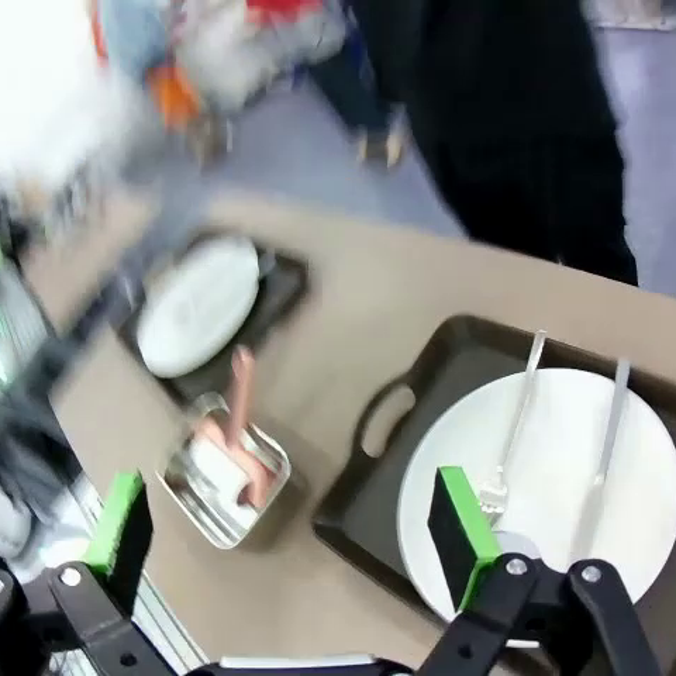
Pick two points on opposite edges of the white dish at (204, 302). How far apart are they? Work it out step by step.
Physical size ≈ 28.1 cm
Edge pixels: (145, 361), (255, 250)
Apparent size = √((255 − 145)² + (361 − 250)²) = 156 px
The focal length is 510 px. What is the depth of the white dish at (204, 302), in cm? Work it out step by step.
Distance = focal length × physical size ÷ apparent size = 510 × 28.1 ÷ 156 = 91.9 cm
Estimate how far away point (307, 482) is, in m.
0.561
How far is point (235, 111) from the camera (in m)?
3.999
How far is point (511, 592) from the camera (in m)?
0.087
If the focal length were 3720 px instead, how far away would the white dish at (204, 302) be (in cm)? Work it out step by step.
Distance = focal length × physical size ÷ apparent size = 3720 × 28.1 ÷ 156 = 670.1 cm
